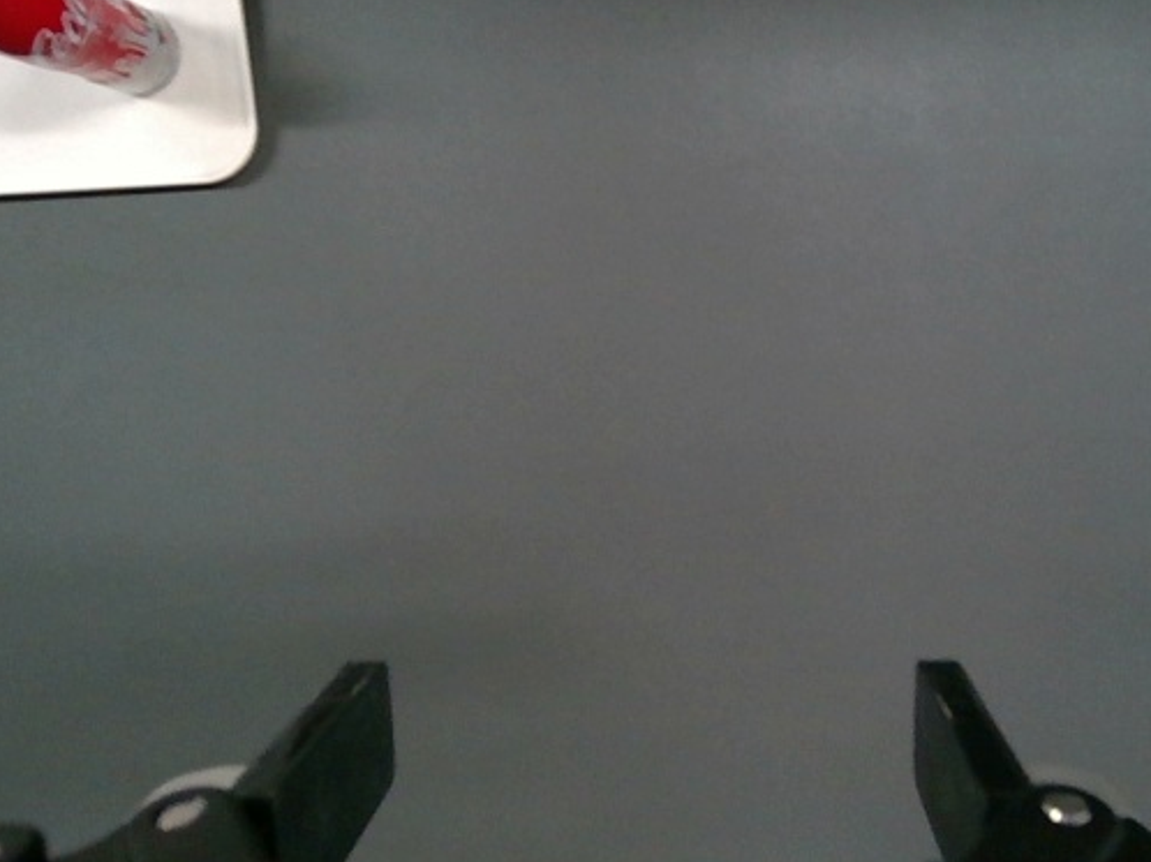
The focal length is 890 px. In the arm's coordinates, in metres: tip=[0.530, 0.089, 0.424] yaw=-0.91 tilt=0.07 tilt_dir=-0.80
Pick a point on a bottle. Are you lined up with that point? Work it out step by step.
Bottle: at (12, 1)
Going straight down, the gripper lands at: (641, 375)
Error right in the image ≈ -0.278 m
Error up in the image ≈ 0.197 m
Image right, in the arm's axes = (cos(yaw), sin(yaw)) = (cos(-0.91), sin(-0.91)) = (0.614, -0.790)
Image up, in the arm's axes = (-sin(yaw), cos(yaw)) = (0.790, 0.614)
Move = error right * image right + error up * image up = -0.278 * (0.614, -0.790) + 0.197 * (0.790, 0.614) = (-0.015, 0.341) m
Goal = tip + move = (0.530, 0.089) + (-0.015, 0.341) = (0.515, 0.430) m
Distance to move = sqrt((-0.015)^2 + 0.341^2) = 0.341 m
Lined up (within 0.02 m)? 0.341 >= 0.02, so no
